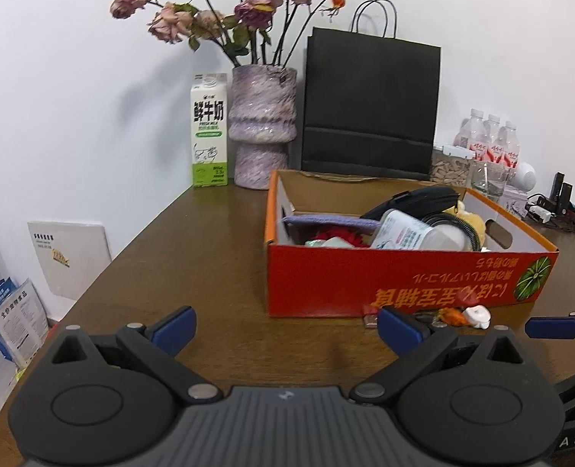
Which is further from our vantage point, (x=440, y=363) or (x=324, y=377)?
(x=324, y=377)

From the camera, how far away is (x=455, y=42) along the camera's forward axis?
0.48 meters

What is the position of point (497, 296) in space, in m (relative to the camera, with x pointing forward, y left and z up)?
(0.233, -0.220, -0.065)

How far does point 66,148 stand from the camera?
636 mm

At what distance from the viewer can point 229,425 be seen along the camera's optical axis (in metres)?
0.05

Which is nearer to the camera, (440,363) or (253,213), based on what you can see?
(440,363)

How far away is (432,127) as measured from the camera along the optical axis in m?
0.47

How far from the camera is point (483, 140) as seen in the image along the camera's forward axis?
0.54m

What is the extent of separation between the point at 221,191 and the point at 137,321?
363 millimetres

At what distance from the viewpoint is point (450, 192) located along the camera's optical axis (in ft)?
0.98

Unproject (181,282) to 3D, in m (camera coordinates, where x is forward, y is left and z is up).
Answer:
(0.275, 0.109, -0.049)

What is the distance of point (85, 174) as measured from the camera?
0.67m

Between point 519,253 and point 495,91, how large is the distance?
58.7 centimetres

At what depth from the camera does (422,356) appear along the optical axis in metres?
0.07

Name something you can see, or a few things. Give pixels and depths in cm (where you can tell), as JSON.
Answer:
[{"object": "table", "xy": [214, 257], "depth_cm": 32.2}, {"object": "black bag", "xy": [372, 105], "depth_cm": 47.9}, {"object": "glass", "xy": [487, 177]}, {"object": "milk carton", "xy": [210, 129], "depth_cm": 52.4}]

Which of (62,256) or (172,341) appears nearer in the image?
(172,341)

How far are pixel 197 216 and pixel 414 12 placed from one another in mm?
656

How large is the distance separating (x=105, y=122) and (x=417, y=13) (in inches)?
32.69
